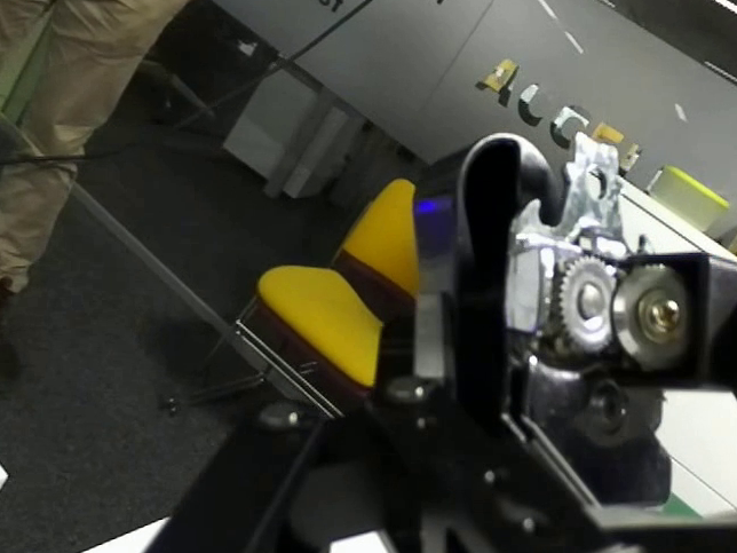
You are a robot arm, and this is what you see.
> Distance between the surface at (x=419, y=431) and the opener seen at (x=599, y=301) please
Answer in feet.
0.2 feet
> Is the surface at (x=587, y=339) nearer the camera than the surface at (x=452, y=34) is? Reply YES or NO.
YES
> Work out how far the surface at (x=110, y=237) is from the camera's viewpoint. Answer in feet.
9.2 feet
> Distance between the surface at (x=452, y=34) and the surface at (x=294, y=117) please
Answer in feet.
6.8 feet
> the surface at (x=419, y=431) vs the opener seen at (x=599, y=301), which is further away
The opener seen at (x=599, y=301)
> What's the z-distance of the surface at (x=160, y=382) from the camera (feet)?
7.4 feet
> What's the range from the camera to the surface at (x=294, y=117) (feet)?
14.1 feet
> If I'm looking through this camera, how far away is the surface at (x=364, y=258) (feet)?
7.5 feet
